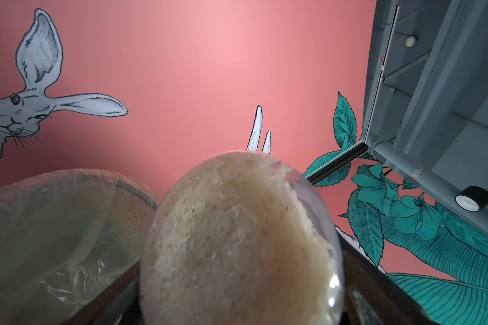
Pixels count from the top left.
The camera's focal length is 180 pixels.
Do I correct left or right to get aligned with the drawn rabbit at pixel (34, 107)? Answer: left
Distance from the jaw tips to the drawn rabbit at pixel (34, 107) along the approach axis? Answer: ~9.5 inches
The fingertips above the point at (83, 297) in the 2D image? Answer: yes
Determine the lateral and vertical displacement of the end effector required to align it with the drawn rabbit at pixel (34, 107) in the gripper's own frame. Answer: left by 13.8 inches, then up by 0.8 inches
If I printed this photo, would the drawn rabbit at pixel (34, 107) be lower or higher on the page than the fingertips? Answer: higher
